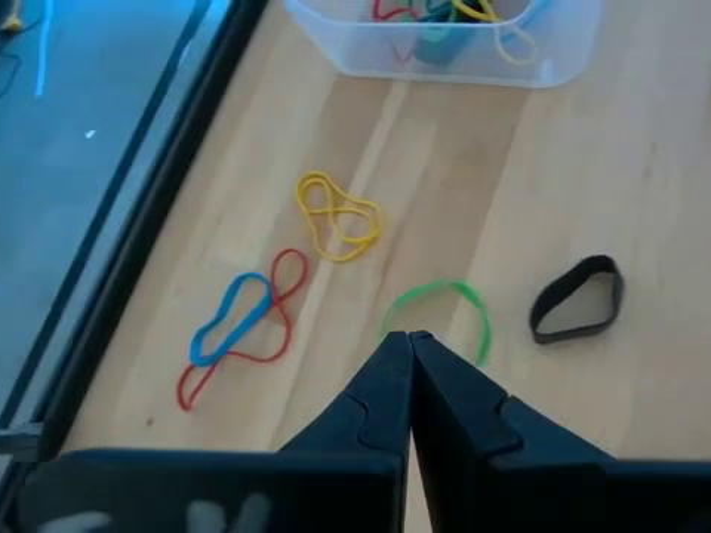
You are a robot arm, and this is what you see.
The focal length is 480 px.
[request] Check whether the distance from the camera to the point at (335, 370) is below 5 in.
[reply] No
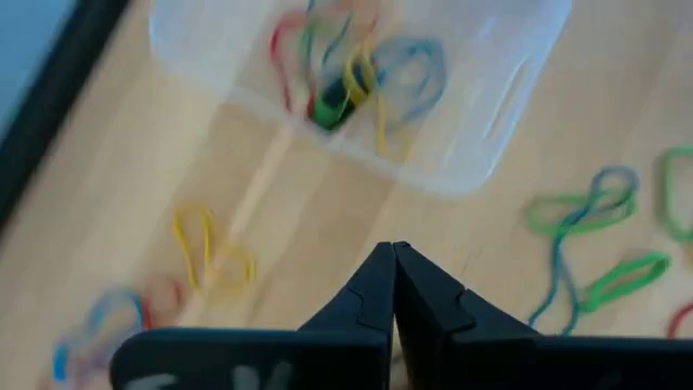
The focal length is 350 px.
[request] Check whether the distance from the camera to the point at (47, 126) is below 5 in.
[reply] No
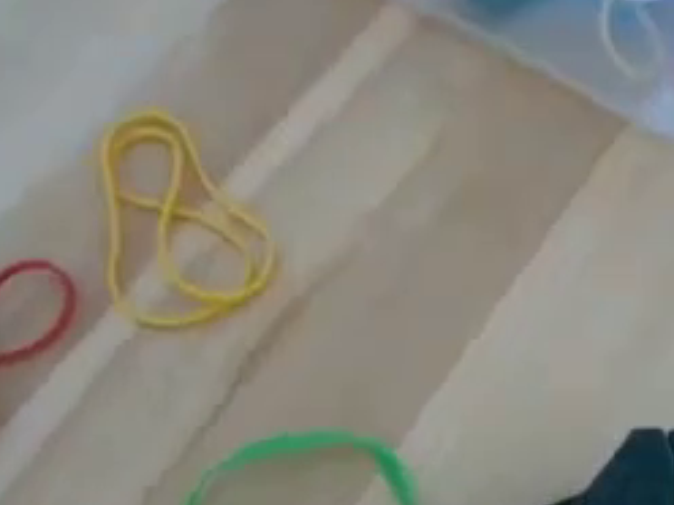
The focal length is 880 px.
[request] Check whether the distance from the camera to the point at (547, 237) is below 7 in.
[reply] No
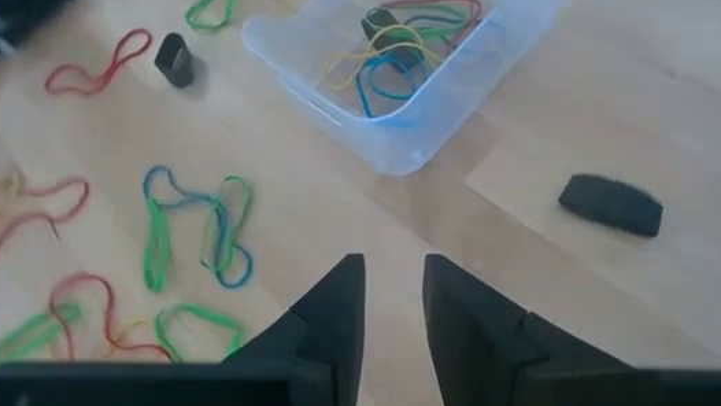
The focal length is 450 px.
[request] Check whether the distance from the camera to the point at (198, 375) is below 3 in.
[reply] Yes
